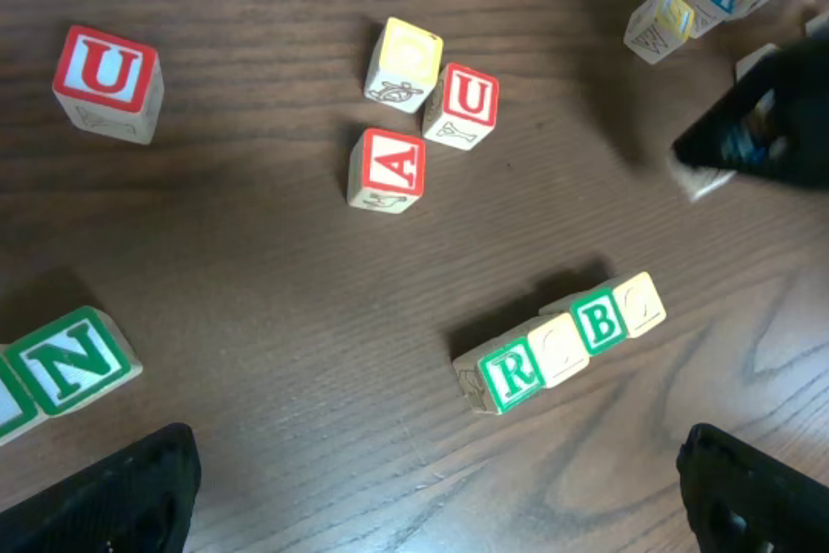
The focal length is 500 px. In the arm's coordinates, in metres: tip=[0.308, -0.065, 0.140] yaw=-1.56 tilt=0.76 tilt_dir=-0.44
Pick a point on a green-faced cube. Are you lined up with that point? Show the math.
Green-faced cube: at (74, 360)
Where the gripper would land, going straight down: (307, 413)
Error right in the image: about -0.088 m
Error up in the image: about 0.019 m
Image right, in the arm's axes = (cos(yaw), sin(yaw)) = (cos(-1.56), sin(-1.56)) = (0.011, -1.000)
Image up, in the arm's axes = (-sin(yaw), cos(yaw)) = (1.000, 0.011)
Move = error right * image right + error up * image up = -0.088 * (0.011, -1.000) + 0.019 * (1.000, 0.011) = (0.018, 0.088) m
Target = tip + move = (0.308, -0.065) + (0.018, 0.088) = (0.326, 0.023) m
Length of the move = sqrt(0.018^2 + 0.088^2) = 0.090 m
Lined up (within 0.02 m)? 0.090 >= 0.02, so no
